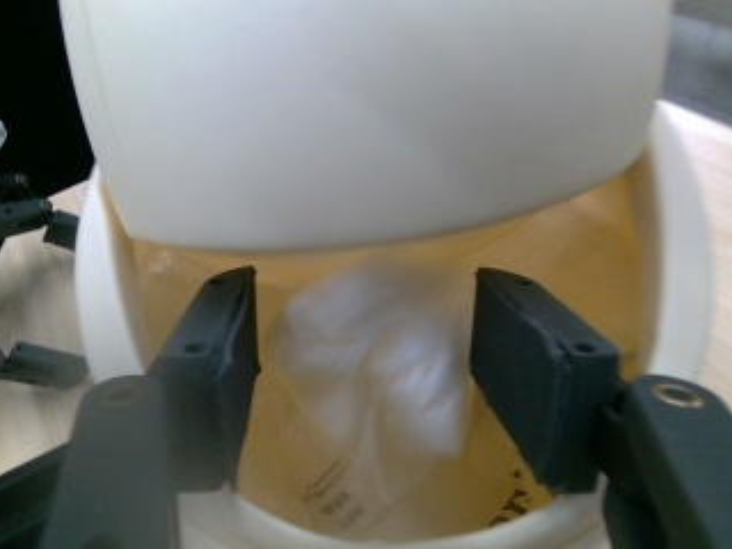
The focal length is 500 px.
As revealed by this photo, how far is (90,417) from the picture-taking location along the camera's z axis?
5.9 cm

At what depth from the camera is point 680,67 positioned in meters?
1.78

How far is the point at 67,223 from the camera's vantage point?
299 mm

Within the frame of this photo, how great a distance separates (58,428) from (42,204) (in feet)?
0.46

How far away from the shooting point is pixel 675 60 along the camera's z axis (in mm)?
1809

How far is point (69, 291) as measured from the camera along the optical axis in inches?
12.17

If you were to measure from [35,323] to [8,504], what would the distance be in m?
0.28

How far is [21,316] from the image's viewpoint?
0.970 ft

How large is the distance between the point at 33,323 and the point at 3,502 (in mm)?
284

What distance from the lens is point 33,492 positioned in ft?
0.20

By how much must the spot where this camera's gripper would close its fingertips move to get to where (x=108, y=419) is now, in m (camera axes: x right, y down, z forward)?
(-0.030, 0.012, -0.054)

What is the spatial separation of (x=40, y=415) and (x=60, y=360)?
1.49 inches

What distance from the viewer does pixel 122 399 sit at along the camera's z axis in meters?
0.06

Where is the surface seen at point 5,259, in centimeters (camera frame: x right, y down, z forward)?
(-25.6, -1.1, 33.0)

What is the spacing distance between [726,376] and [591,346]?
0.22 meters

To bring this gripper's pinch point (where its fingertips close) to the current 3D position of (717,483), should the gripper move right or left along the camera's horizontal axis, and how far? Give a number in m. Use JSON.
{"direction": "right", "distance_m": 0.038}

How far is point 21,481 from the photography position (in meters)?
0.06

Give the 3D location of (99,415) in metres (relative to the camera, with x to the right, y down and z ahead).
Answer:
(-0.033, 0.018, 0.060)

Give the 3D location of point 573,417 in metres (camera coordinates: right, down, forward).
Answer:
(0.031, 0.022, 0.078)

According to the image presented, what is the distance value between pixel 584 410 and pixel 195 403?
5.8 centimetres
